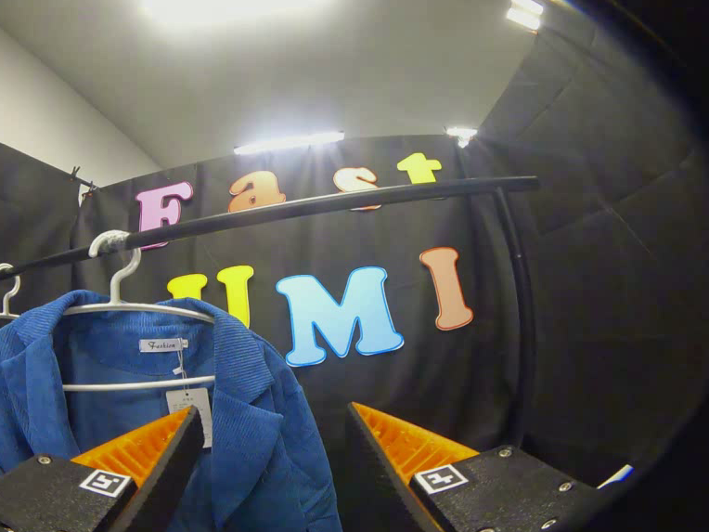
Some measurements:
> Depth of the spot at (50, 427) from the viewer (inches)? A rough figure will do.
Estimated at 4 in.
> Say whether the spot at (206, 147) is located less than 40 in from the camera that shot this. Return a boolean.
false
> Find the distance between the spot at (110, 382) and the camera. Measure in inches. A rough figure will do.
Its depth is about 8 in.
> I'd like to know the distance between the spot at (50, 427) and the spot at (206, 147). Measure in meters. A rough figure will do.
It's about 3.02 m.
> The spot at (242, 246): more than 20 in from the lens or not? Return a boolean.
true
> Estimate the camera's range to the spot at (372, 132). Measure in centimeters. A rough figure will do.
282 cm.
